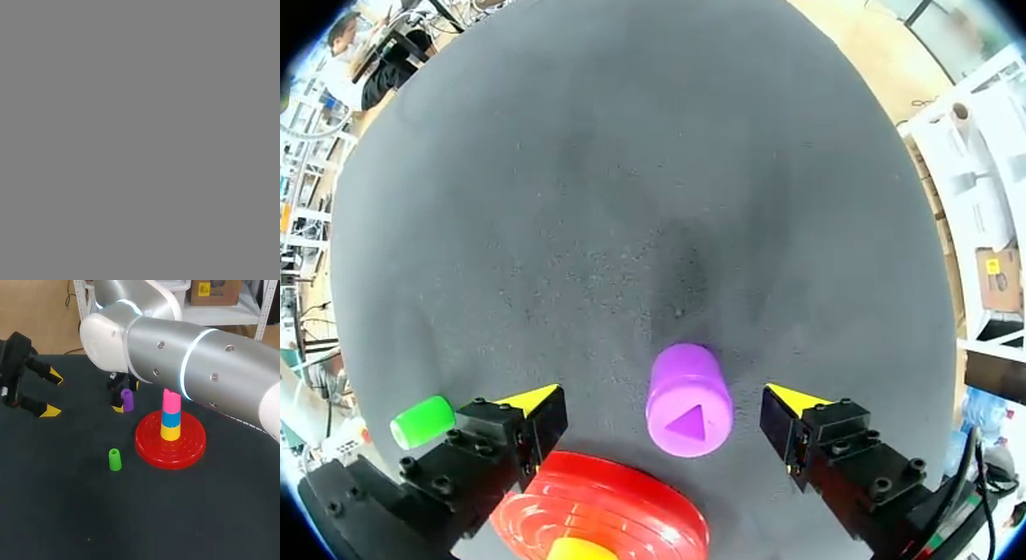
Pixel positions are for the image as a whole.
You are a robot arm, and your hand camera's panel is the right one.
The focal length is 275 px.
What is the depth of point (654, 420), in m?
0.084
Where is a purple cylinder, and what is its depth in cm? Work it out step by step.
Position in the image: (689, 400)
Edges: (647, 400), (732, 400)
Size in the image = 732 - 647 = 85 px
Actual size ≈ 2.8 cm
Distance = focal length · actual size / size in the image = 275 · 2.8 / 85 = 9.1 cm
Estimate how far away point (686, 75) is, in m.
0.128
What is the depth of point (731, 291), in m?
0.131
